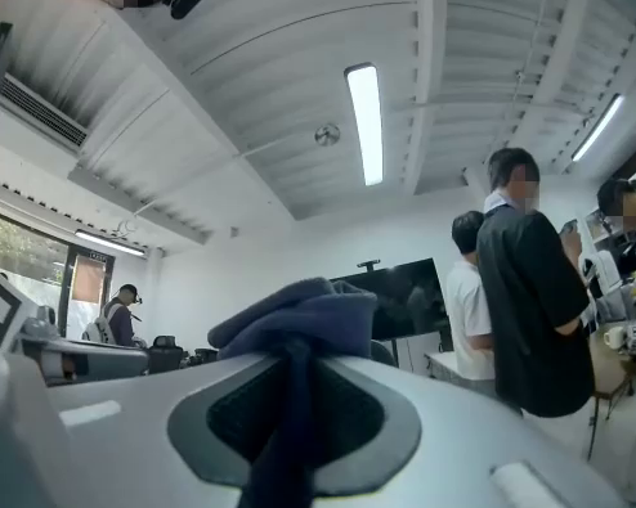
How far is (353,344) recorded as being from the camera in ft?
0.337

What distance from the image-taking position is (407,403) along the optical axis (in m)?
0.053

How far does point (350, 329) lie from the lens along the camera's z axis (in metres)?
0.103

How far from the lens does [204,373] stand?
0.064 metres

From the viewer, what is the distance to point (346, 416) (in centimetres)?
7.1

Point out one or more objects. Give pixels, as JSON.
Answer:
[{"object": "cloth", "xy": [301, 310]}]

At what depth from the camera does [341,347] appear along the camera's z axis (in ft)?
0.332

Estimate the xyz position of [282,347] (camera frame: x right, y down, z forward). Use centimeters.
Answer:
(-1.9, 5.1, 9.9)

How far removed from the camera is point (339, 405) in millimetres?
76

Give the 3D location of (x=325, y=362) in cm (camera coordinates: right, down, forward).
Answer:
(0.4, 5.5, 9.2)

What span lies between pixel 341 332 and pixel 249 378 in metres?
0.053

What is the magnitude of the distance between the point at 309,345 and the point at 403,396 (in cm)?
5.6

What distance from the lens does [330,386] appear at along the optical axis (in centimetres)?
8.4
